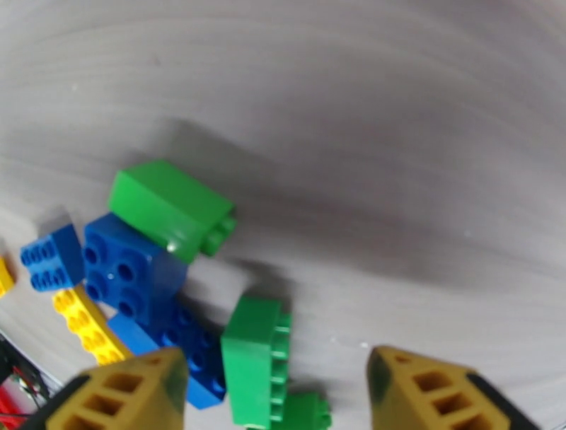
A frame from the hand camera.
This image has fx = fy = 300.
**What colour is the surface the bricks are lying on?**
Grey

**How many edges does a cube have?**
12 edges

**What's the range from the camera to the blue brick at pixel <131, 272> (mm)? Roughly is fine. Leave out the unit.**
93

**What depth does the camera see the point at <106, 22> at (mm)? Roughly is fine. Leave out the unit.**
100

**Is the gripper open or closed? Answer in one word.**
Open

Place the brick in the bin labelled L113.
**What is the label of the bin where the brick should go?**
L113

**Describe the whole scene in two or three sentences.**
Several blue, green and yellow toy building bricks lie in a loose group on the left side of a smooth grey surface. Two yellowish-brown gripper fingers with rectangular slots reach in from the bottom of the view. The right side of the surface is mostly empty.

